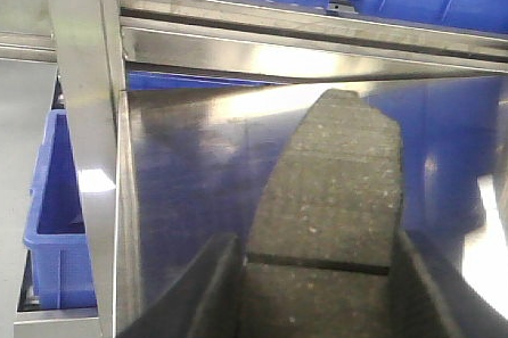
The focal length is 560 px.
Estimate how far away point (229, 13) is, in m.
0.664
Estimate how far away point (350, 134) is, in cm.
14.2
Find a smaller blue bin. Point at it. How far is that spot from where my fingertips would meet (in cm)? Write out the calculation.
Where the fingertips would meet: at (320, 269), depth ≈ 12.0 cm
Smaller blue bin: at (55, 238), depth ≈ 81.0 cm
Ahead = object depth − fingertip depth = 81.0 − 12.0 = 69.0 cm
Right of the fingertips ≈ -37.7 cm
Down from the fingertips ≈ 12.7 cm
Distance = √(ahead² + right² + down²) = √(69.0² + (-37.7)² + 12.7²) = 79.6 cm
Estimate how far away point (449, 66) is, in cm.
75.0
